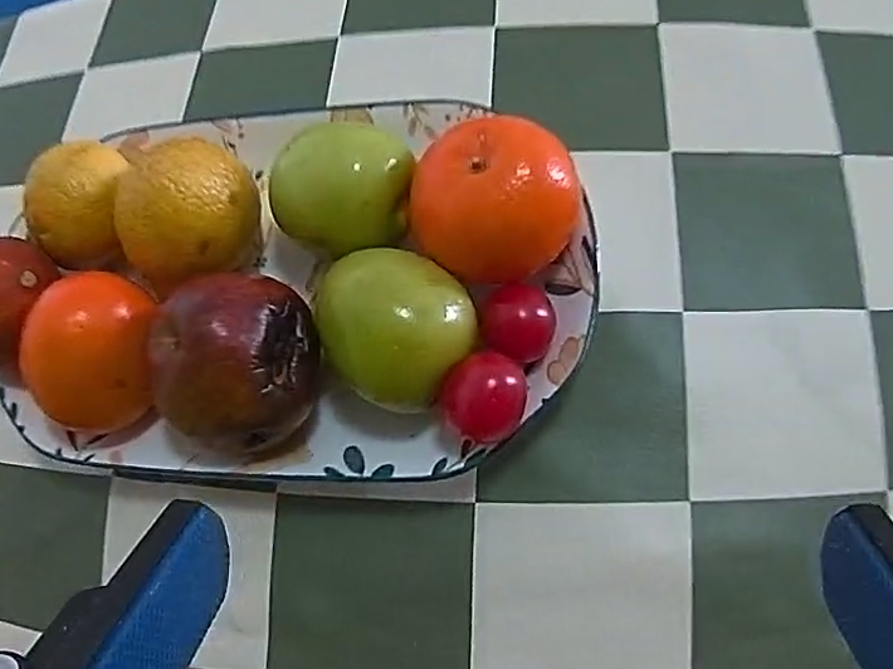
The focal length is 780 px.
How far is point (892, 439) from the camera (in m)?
0.277
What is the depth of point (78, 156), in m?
0.286
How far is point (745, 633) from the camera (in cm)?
25.5
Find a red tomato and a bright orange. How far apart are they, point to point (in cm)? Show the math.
Red tomato: at (516, 321), depth ≈ 26.5 cm
Bright orange: at (496, 196), depth ≈ 25.9 cm
Difference in the image plane ≈ 4.3 cm
Depth difference = 26.5 - 25.9 = 0.6 cm
Straight-line distance = sqrt(difference in the image plane^2 + depth difference^2) = sqrt(4.3^2 + 0.6^2) = 4.3 cm
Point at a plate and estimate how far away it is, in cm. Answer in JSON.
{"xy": [355, 440], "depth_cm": 27.6}
